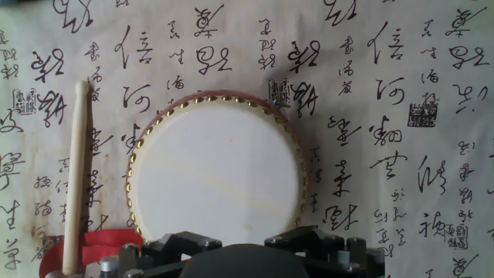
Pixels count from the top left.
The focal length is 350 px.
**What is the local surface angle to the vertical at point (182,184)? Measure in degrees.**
88

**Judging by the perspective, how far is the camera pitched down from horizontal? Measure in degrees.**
87

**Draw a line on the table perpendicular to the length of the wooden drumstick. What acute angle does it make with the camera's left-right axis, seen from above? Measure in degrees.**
8

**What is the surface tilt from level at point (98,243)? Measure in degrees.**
28

